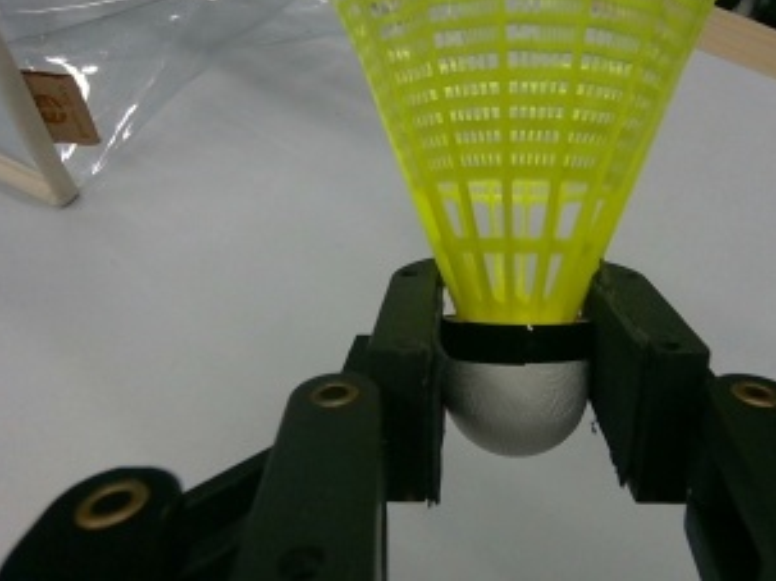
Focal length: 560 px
Question: The small brown tag near (62, 108) — real length?
Answer: Approximately 30 millimetres

Question: For this image, determine the depth of the small brown tag near (62, 108).
Answer: Approximately 217 millimetres

Question: Where along the depth axis is the yellow plastic shuttlecock near (521, 134), counting from the camera?
Answer: Approximately 79 millimetres

